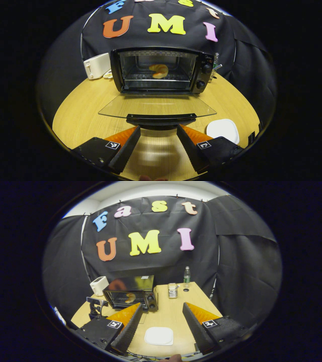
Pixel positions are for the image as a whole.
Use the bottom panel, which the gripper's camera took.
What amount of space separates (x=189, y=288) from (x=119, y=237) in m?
1.02

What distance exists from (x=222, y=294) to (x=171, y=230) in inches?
46.10

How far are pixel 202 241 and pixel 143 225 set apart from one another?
74.6 cm

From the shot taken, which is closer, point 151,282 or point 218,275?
point 151,282

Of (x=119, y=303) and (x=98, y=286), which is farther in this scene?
(x=98, y=286)

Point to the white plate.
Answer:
[158, 336]

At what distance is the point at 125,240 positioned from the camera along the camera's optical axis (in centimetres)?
80.0

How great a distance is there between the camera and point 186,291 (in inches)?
27.64

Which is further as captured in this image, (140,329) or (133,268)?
(133,268)

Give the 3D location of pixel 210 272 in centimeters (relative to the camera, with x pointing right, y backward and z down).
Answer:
(65.3, -95.4, -2.3)

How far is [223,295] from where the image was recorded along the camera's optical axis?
2.700 feet

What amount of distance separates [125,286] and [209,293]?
47.58 inches

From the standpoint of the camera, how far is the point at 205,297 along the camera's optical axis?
1.885 ft

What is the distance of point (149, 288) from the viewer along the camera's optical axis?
1.447 ft

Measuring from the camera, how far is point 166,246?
855 mm

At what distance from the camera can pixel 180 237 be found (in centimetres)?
82.7

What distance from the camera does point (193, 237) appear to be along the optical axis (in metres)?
0.82

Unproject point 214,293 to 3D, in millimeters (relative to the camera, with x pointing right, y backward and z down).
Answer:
(827, -1039, 356)
